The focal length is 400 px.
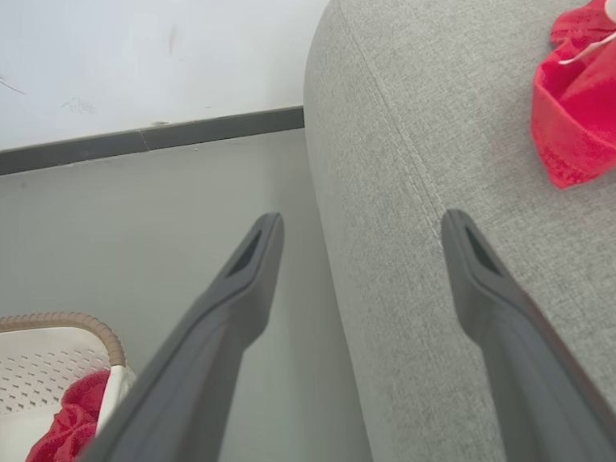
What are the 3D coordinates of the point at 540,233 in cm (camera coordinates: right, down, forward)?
(8.9, 0.0, 14.3)

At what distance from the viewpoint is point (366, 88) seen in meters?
0.252

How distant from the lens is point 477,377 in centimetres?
13.8

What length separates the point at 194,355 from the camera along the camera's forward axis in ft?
0.233

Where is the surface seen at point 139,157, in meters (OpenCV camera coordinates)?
(-0.310, -0.136, 0.761)

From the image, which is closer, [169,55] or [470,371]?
[470,371]

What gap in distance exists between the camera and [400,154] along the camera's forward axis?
206 mm

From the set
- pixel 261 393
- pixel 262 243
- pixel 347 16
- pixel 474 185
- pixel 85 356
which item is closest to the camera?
pixel 262 243

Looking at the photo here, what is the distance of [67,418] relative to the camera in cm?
38.8

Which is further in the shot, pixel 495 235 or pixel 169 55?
pixel 169 55

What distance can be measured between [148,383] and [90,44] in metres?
0.695

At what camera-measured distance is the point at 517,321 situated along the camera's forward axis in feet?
0.229

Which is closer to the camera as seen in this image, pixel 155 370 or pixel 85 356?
pixel 155 370

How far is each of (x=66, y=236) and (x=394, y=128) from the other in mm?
617

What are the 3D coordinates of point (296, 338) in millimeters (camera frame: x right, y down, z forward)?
(-14, 139, 516)

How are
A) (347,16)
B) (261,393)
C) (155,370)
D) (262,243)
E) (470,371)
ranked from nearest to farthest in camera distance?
(155,370) < (262,243) < (470,371) < (347,16) < (261,393)

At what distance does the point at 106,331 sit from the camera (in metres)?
0.351

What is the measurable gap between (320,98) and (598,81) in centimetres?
23.0

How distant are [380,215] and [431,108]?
61 millimetres

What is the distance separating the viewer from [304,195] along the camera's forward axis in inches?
26.52

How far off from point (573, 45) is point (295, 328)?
436 mm

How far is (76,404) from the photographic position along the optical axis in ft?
1.309

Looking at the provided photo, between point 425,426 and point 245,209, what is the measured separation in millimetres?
540
